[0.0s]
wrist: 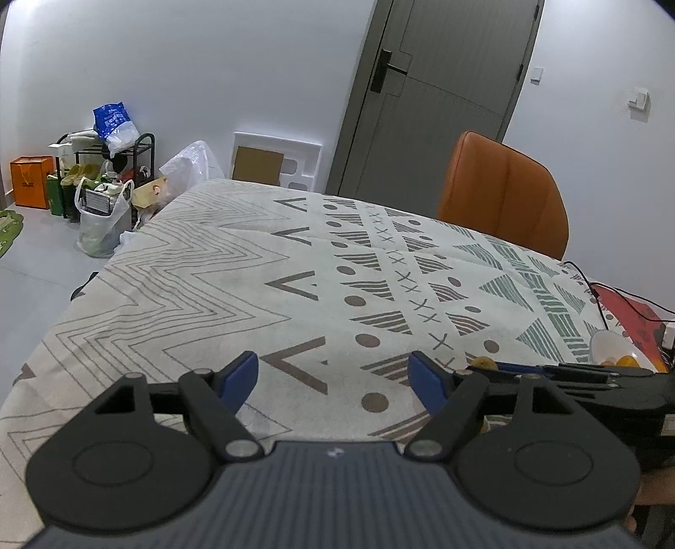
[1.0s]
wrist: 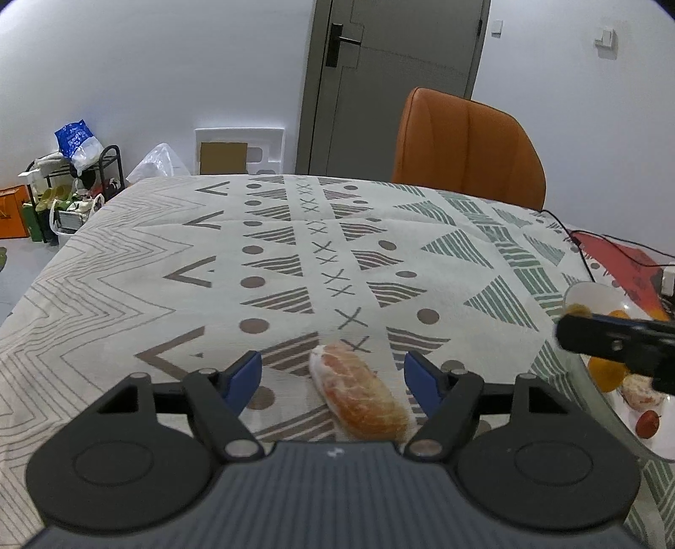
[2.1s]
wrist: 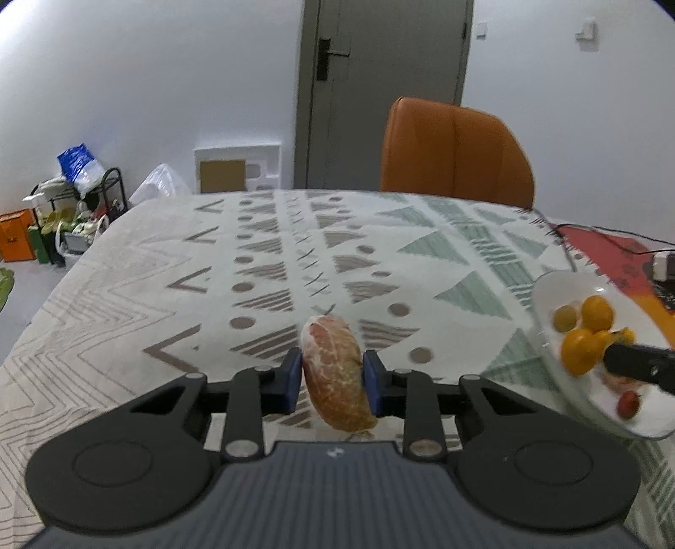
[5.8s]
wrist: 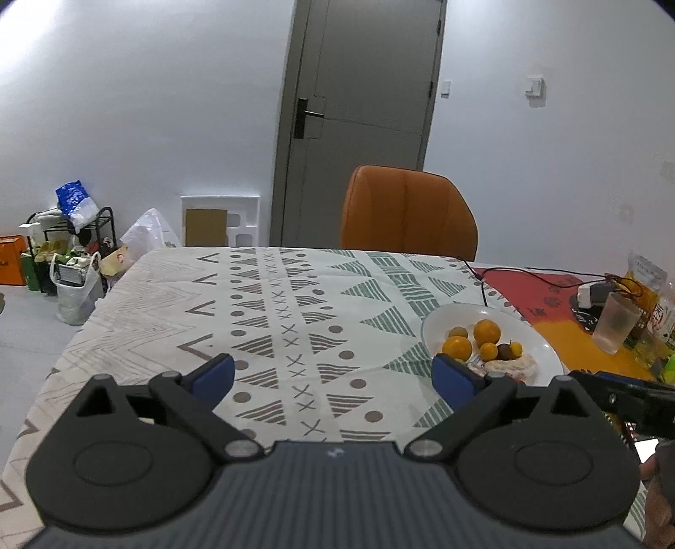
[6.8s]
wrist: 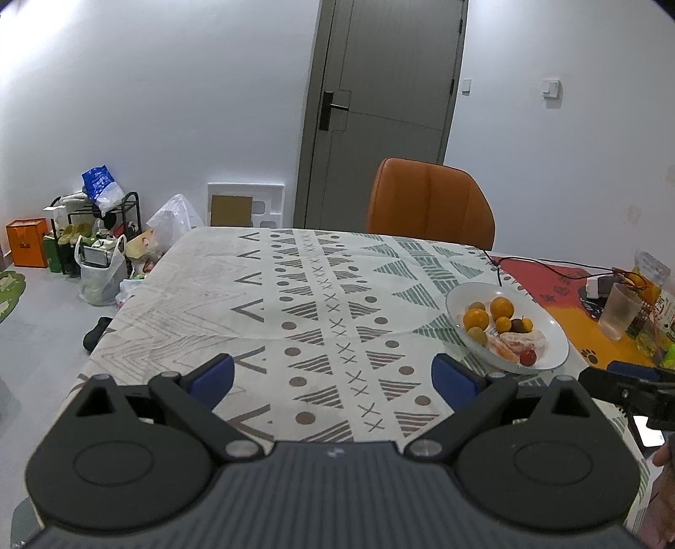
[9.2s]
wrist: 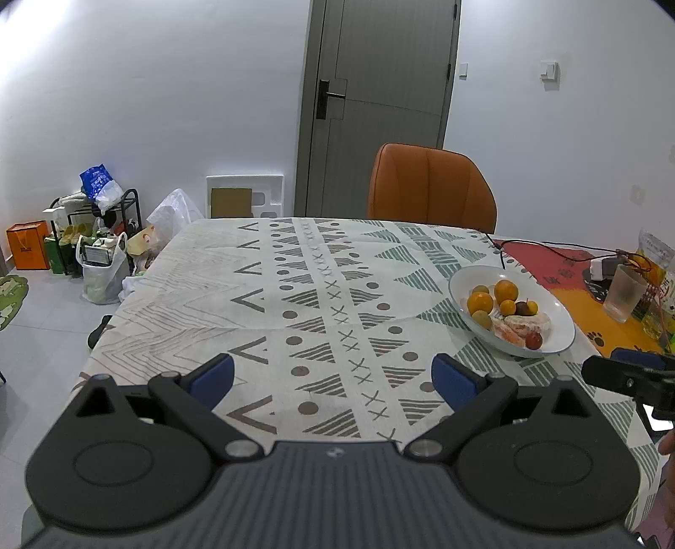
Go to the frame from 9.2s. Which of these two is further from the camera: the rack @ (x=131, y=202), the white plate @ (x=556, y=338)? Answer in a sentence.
The more distant is the rack.

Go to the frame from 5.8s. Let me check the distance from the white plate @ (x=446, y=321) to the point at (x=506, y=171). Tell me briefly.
About 107.0 cm.

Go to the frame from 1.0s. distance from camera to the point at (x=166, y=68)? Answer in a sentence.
That's 111.7 cm.

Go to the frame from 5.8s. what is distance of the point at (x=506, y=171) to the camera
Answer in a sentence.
It's about 114.5 cm away.

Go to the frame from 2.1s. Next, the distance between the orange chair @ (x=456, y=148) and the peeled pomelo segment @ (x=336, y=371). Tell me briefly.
Somewhere around 77.0 cm.

